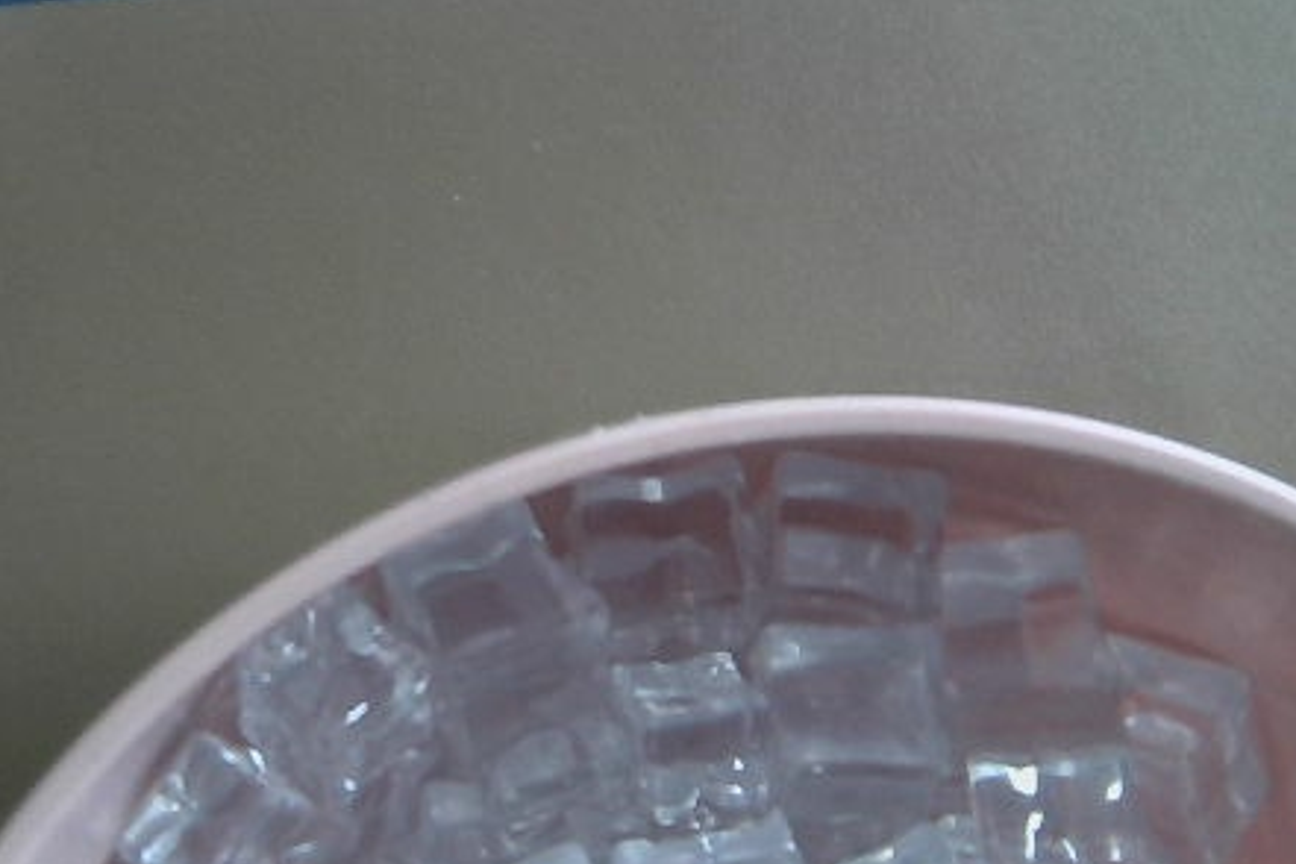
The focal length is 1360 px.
### the ice at [692, 712] broader than 3 cm
No.

